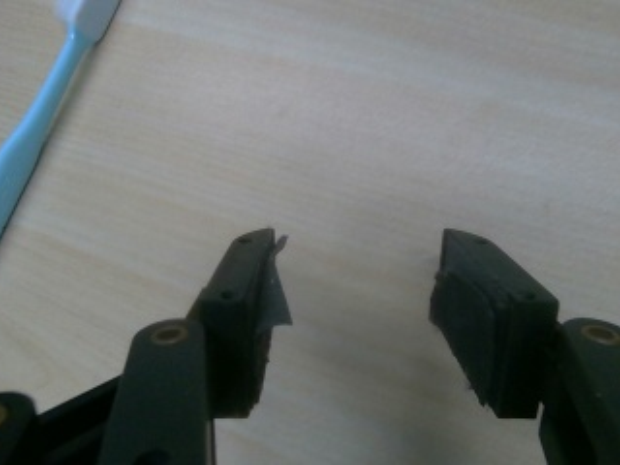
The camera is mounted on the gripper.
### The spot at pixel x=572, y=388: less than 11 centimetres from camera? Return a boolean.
True

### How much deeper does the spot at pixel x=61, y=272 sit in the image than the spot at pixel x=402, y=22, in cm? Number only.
3.2

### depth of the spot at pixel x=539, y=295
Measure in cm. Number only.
6.9

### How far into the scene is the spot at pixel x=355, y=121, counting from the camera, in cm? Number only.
13.1

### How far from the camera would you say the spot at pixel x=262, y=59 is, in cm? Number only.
13.8

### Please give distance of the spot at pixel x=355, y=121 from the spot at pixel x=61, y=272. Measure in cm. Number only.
12.1

